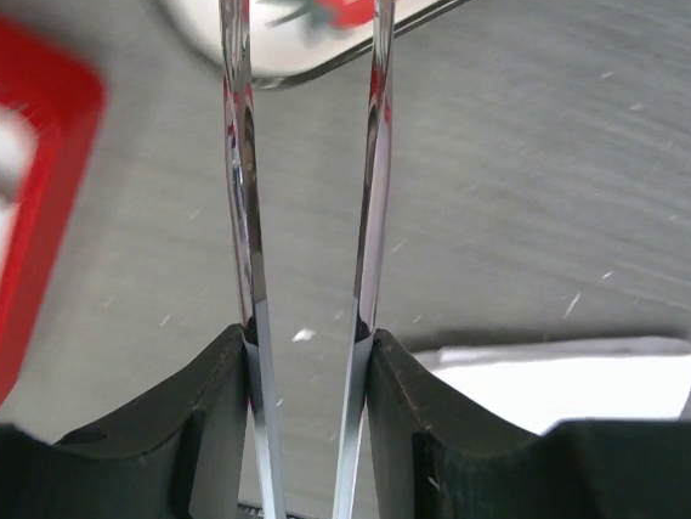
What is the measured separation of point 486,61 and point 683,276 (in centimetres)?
16.4

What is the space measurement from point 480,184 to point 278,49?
114 millimetres

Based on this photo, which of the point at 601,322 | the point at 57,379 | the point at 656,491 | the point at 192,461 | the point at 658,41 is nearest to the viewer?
the point at 656,491

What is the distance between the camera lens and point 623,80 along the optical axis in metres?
0.233

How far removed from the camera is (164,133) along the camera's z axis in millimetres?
246

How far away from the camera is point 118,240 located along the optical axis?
0.279m

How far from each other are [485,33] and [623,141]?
84 millimetres

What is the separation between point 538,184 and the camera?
0.260 metres

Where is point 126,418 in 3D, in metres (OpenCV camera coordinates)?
(-0.034, 0.025, 0.079)

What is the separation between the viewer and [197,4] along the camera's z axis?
207mm

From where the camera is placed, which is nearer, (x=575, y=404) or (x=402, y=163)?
(x=402, y=163)

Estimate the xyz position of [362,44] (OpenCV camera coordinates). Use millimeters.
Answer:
(6, -86, 211)

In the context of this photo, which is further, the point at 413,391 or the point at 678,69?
the point at 678,69

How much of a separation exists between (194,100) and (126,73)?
0.032 m

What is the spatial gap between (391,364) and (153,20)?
0.616 ft

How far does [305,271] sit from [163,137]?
0.101 meters

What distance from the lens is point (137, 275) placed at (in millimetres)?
291

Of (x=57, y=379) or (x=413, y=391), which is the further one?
(x=57, y=379)

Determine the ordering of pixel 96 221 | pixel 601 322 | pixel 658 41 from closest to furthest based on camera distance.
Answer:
pixel 658 41, pixel 96 221, pixel 601 322

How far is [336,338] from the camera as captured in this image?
0.316m

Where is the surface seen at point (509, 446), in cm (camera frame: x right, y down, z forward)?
(2.1, 2.4, 6.9)

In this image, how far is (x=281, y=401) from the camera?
0.348 metres

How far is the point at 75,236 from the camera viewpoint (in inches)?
10.93
